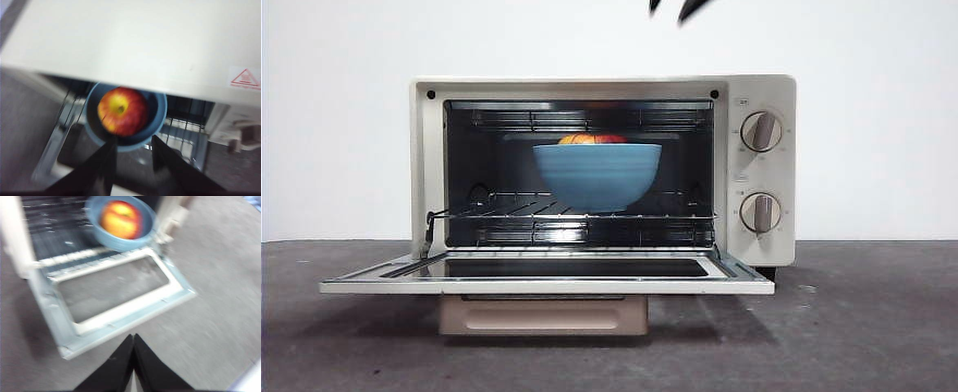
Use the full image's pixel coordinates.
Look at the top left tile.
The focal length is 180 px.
Operator: Do we move right or left to line up with the apple at <121, 111>?
Robot: left
Operator: Looking at this frame, should the TCP go left to align with the bowl at <161, 116>?
Robot: no
Operator: Range to the apple at <121, 111>? In inches, please.
Robot: 9.7 inches
